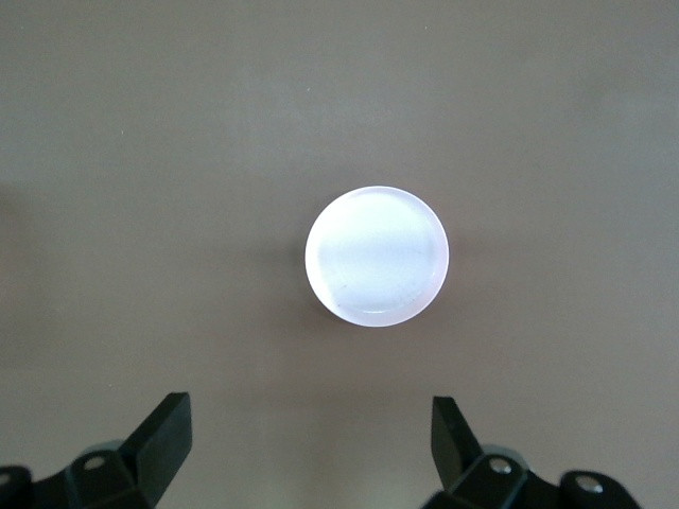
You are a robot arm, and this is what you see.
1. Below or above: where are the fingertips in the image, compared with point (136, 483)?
above
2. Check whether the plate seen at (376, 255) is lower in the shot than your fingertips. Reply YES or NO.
NO
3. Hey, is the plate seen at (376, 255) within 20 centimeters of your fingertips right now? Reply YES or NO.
NO
